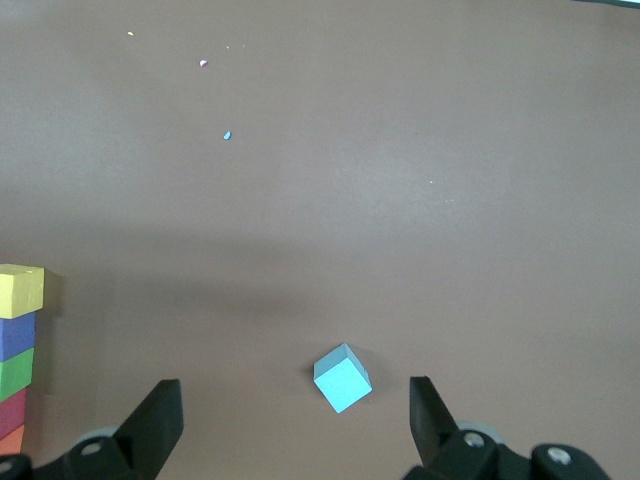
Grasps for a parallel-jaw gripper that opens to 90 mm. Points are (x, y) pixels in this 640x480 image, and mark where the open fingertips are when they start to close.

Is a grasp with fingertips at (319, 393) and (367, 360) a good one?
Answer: Yes

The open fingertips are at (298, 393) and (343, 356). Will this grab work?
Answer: No

